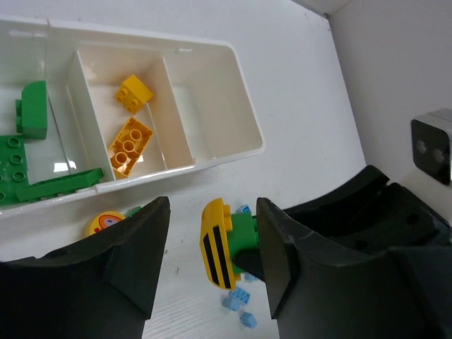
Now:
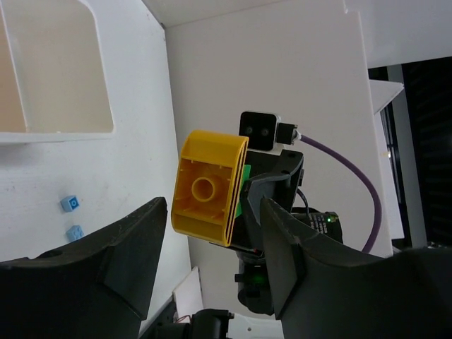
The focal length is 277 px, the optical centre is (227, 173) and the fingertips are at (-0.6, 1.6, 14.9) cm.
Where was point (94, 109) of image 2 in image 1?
[246, 130]
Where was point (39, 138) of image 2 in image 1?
[203, 166]
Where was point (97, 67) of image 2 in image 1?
[243, 94]
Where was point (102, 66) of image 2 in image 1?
[247, 92]
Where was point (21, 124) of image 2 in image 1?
[189, 158]
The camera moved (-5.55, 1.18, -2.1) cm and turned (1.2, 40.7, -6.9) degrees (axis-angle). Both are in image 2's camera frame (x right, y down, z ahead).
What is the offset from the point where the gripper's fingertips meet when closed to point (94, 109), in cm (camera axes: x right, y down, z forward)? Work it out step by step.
Same point in image 1: (246, 130)
Lens distortion: small
With the camera's turn undone = (246, 130) rotated by (-1.2, -40.7, 6.9) degrees = (28, 116)
Shift in x = 28 - 94 = -66 px
Pixels from centre = 28 - 227 = -199 px
Depth = (focal length · move right - pixels from centre · move ahead) / shift = (277 · (-5.55) - (-199) · (-2.1)) / (-66) = (-1537.35 - 417.9) / (-66) = -1955.25 / (-66) = 29.6 cm
Right of the camera = (x - centre x) · depth / focal length = (94 - 227) · 29.6 / 277 = -14.2 cm
Down from the camera = (y - centre y) · depth / focal length = (109 - 173) · 29.6 / 277 = -6.8 cm
Offset = (right, down, depth) - fingertips = (-14.2, -6.8, 29.6) - (-0.6, 1.6, 14.9) = (-13.6, -8.4, 14.7) cm
Would closing now pinch that exact spot? no
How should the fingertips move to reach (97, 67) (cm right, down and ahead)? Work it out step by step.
Same point in image 1: (243, 94)
Lens distortion: small
With the camera's turn undone = (243, 94) rotated by (-1.2, -40.7, 6.9) degrees = (30, 71)
Shift in x = 30 - 97 = -67 px
Pixels from centre = 30 - 227 = -197 px
Depth = (focal length · move right - pixels from centre · move ahead) / shift = (277 · (-5.55) - (-197) · (-2.1)) / (-67) = (-1537.35 - 413.7) / (-67) = -1951.05 / (-67) = 29.1 cm
Right of the camera ≈ -13.8 cm
Down from the camera ≈ -11.3 cm
Offset = (right, down, depth) - fingertips = (-13.8, -11.3, 29.1) - (-0.6, 1.6, 14.9) = (-13.2, -12.9, 14.2) cm
Would closing now pinch that exact spot? no
